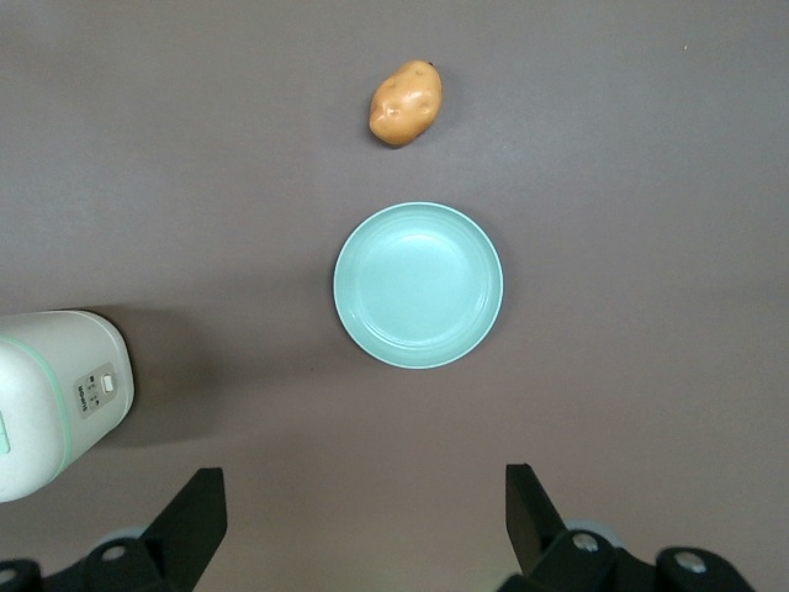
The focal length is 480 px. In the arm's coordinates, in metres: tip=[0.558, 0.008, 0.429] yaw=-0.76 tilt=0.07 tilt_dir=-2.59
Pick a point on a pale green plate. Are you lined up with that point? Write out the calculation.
Pale green plate: pixel (418, 286)
Spot straight below the gripper: (399, 271)
Offset right in the image ≈ 0.022 m
Offset up in the image ≈ -0.019 m
Image right, in the arm's axes = (cos(yaw), sin(yaw)) = (cos(-0.76), sin(-0.76)) = (0.725, -0.689)
Image up, in the arm's axes = (-sin(yaw), cos(yaw)) = (0.689, 0.725)
Move = offset right · image right + offset up · image up = 0.022 · (0.725, -0.689) + (-0.019) · (0.689, 0.725) = (0.003, -0.029) m
Target = tip + move = (0.558, 0.008) + (0.003, -0.029) = (0.561, -0.021) m
Distance to move = √(0.003² + (-0.029)²) = 0.029 m
Lined up (within 0.02 m)? 0.029 ≥ 0.02, so no
